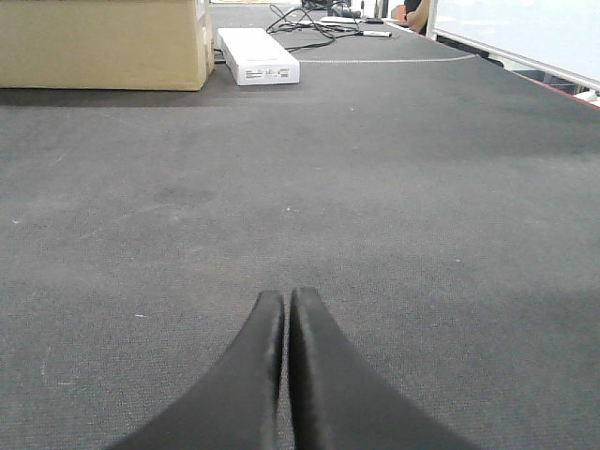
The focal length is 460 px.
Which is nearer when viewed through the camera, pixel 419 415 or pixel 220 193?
pixel 419 415

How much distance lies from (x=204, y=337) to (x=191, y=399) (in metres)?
0.28

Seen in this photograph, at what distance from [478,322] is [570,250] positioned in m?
0.16

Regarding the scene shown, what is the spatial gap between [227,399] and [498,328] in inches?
13.07

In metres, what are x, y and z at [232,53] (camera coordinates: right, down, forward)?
(-0.132, -0.359, 1.105)

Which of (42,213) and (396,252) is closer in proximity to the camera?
(396,252)

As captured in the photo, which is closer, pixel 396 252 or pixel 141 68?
pixel 396 252

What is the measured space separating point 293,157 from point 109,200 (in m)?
0.25

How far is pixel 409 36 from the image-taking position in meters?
1.73

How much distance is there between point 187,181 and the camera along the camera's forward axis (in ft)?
1.90

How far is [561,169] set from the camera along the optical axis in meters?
0.62

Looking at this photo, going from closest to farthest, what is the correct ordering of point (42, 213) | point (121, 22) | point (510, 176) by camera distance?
point (42, 213), point (510, 176), point (121, 22)

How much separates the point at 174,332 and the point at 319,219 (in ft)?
0.68

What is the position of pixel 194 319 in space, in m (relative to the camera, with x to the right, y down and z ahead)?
(-0.072, 0.088, 0.356)

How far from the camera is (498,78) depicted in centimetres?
110.5

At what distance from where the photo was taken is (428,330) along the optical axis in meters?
0.35

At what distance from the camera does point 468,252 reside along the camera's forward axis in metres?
0.44

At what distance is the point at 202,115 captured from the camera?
82.5 centimetres

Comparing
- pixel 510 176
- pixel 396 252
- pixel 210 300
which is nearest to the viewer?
pixel 210 300

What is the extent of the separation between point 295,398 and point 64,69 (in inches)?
39.51

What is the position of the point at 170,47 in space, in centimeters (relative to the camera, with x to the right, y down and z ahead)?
(-23.6, -31.4, 93.0)

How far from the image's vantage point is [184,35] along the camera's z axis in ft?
3.02

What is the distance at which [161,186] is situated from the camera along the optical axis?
564 millimetres
